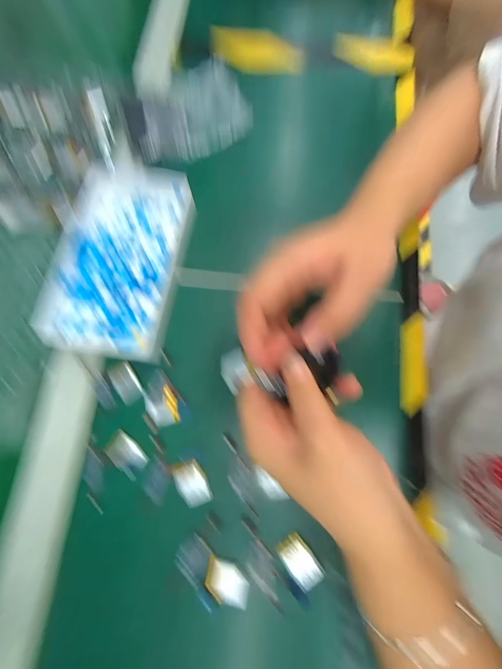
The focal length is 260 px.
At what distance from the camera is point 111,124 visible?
0.302 m

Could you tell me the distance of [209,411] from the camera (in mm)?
240

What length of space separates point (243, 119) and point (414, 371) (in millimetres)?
326

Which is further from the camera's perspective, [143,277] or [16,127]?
[16,127]

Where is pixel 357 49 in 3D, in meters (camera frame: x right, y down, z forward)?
(0.130, -0.350, 0.322)

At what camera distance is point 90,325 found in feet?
0.813

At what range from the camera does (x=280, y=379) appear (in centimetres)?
16.5

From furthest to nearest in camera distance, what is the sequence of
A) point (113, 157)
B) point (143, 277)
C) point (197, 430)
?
point (113, 157)
point (143, 277)
point (197, 430)

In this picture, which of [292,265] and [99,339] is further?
[99,339]

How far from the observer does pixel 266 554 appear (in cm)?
20.9

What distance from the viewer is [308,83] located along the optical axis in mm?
323

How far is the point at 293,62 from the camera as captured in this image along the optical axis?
332 millimetres

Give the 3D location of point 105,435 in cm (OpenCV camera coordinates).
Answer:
(-12.7, 8.8, 22.7)

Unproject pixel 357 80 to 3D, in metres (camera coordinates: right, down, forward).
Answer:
(0.133, -0.317, 0.327)

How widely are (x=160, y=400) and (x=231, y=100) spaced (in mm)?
336

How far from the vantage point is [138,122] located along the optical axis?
293mm

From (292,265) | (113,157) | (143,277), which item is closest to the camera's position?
(292,265)

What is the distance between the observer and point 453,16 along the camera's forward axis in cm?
37.0

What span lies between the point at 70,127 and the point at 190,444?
0.394m

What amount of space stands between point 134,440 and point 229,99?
1.230 feet

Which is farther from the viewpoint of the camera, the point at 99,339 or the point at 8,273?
the point at 8,273

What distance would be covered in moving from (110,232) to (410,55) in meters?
0.414

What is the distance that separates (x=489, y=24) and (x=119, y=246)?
23.86 inches
